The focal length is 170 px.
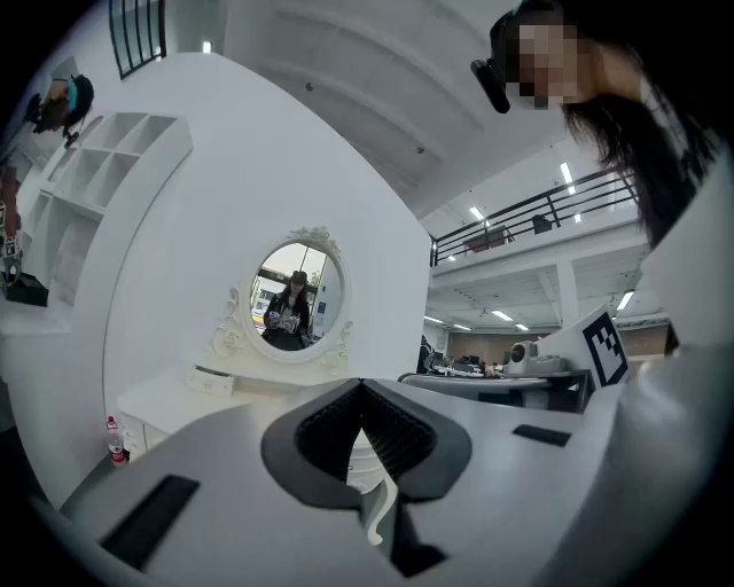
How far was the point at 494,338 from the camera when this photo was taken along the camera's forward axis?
18.949 ft

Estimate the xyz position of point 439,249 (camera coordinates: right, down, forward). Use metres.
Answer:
(1.824, -1.104, 4.016)

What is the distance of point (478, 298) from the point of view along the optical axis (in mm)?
3997

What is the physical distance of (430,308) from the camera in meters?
5.195

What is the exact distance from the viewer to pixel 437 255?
3790 mm

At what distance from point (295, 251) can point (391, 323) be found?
0.712 m

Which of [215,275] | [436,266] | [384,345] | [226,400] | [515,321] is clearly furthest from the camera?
[515,321]

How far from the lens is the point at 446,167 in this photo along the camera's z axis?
11.960ft

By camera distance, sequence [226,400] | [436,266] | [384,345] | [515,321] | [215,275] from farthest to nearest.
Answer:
1. [515,321]
2. [436,266]
3. [384,345]
4. [215,275]
5. [226,400]

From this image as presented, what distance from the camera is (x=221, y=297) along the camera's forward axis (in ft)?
2.173

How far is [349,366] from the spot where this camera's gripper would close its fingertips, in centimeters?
85.2

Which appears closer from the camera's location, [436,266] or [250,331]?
[250,331]

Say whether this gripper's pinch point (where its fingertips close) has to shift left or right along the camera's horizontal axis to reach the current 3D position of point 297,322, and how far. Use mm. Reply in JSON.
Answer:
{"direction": "left", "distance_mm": 346}

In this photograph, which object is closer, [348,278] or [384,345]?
[348,278]

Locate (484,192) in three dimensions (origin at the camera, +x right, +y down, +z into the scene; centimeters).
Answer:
(308.4, -265.9, 360.0)

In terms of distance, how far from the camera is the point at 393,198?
1.272 metres

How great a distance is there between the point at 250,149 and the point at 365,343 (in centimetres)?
138.4

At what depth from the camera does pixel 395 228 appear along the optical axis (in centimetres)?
122.1

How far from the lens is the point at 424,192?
4361 millimetres

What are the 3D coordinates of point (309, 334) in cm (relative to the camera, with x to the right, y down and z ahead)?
(-28.7, 20.4, 83.5)

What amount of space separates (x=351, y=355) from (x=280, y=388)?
392 mm

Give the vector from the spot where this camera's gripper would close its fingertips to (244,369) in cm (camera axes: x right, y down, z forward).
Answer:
(-52.8, 27.3, 50.8)

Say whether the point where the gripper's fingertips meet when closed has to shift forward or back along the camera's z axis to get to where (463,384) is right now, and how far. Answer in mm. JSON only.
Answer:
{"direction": "back", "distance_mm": 22}

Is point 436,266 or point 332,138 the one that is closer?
point 332,138

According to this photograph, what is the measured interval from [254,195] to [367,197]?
73.4 cm

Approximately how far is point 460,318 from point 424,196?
4024 millimetres

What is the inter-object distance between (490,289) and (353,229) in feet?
11.643
